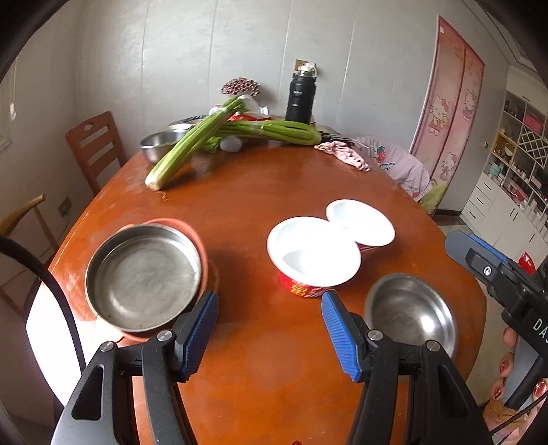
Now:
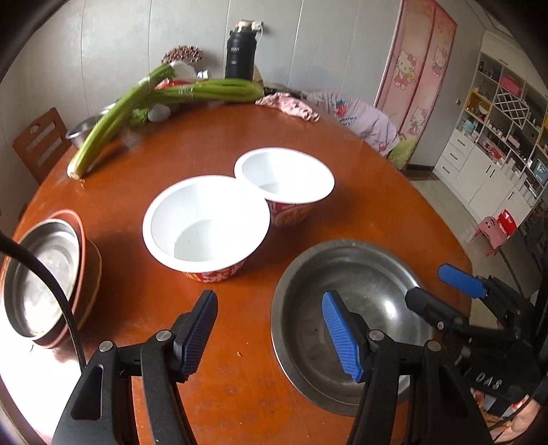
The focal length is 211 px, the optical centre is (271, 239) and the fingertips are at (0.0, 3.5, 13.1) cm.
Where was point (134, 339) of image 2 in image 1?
[243, 337]
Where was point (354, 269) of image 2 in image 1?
[404, 295]
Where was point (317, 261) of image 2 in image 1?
[383, 287]
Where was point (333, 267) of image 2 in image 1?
[391, 293]
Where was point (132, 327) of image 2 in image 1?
[243, 327]
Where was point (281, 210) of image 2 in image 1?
[360, 249]
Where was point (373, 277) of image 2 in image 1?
[416, 302]
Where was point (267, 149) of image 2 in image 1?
[344, 200]
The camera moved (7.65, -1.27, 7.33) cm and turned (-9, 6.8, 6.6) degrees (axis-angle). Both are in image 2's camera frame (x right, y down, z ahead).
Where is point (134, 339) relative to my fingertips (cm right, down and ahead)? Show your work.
Match in image 1: (243, 337)
Lens distortion: too large to triangulate
Estimated depth: about 14.1 cm
Right of the camera: about -12.1 cm
Down from the camera: about 8.8 cm
Offset = (right, down, depth) - fingertips = (-12.1, 8.8, 14.1) - (0.0, 3.5, 13.1) = (-12.1, 5.3, 1.0) cm
Is that point where the fingertips would close? no
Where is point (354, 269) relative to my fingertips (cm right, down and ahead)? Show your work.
Match in image 1: (404, 295)
Lens distortion: too large to triangulate
Estimated depth: about 18.3 cm
Right of the camera: about 7.6 cm
Down from the camera: about 2.7 cm
Offset = (right, down, depth) - fingertips = (7.6, 2.7, 18.3) - (0.0, 3.5, 13.1) = (7.6, -0.8, 5.2) cm
Is that point where the fingertips would close? no
